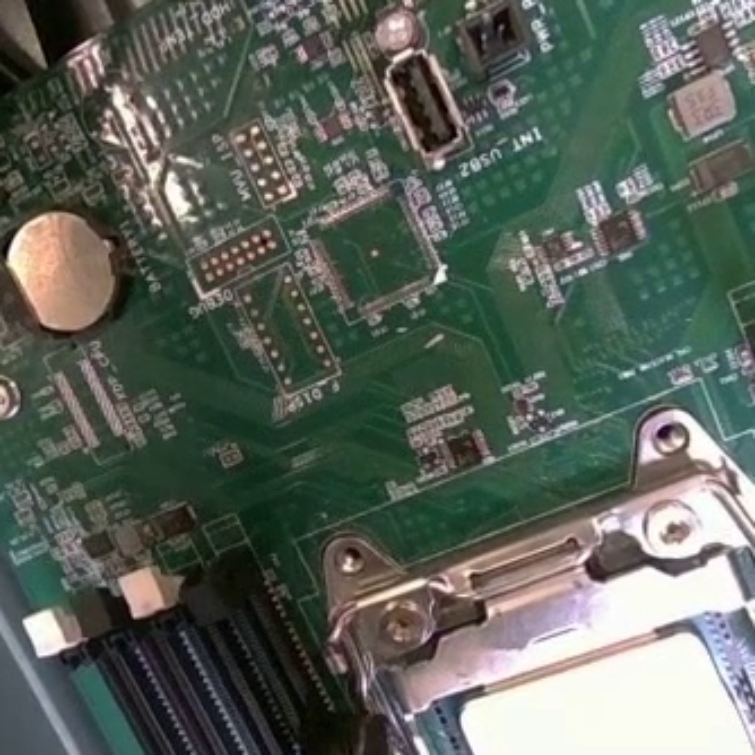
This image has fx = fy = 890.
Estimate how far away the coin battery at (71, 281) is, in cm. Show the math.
Actual size ≈ 2.0 cm
Edge pixels: (39, 216), (94, 327)
Size in pixels = √((94 - 39)² + (327 - 216)²) = 124 px
Distance from the camera = focal length × actual size / size in pixels = 890 × 2.0 / 124 = 14.4 cm
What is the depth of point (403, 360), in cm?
14.7
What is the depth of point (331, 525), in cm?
15.7
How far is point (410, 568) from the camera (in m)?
0.156
